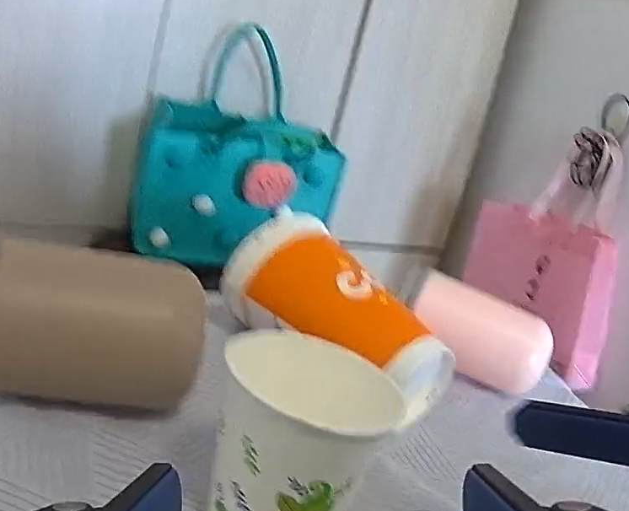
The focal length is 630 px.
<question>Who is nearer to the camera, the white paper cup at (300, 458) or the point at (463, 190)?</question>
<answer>That would be the white paper cup at (300, 458).</answer>
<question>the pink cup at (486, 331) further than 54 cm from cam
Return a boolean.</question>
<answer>False</answer>
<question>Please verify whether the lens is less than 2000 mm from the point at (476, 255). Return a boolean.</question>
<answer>True</answer>
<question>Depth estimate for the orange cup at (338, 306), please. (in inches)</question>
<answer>That's 14.1 in.</answer>
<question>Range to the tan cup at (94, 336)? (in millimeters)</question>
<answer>Roughly 271 mm from the viewpoint.</answer>
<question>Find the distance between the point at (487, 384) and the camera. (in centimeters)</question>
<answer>Depth: 43.3 cm.</answer>
